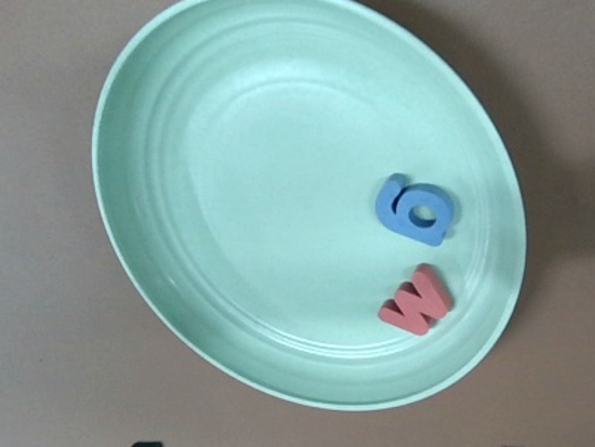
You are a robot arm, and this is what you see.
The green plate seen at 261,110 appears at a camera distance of 9.9 inches.
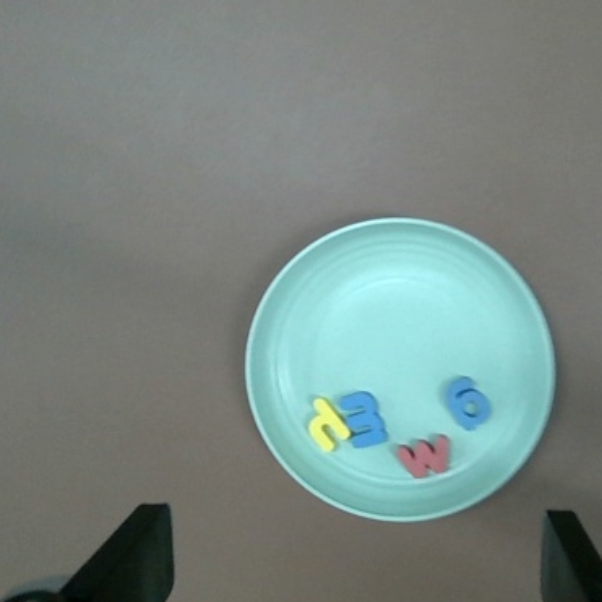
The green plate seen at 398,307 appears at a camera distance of 16.8 inches.
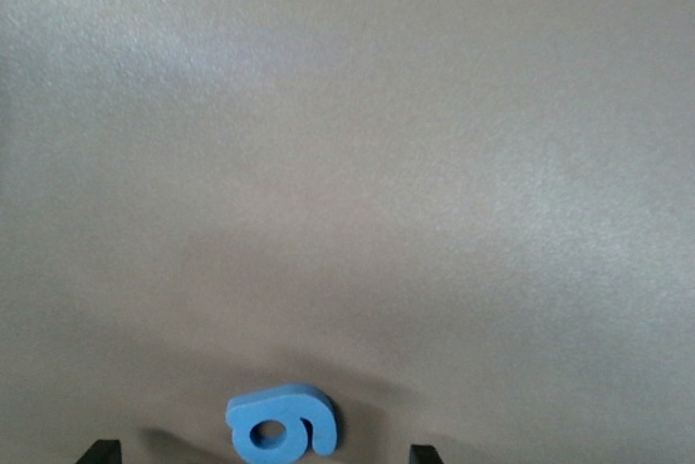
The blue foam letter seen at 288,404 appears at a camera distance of 5.9 inches.
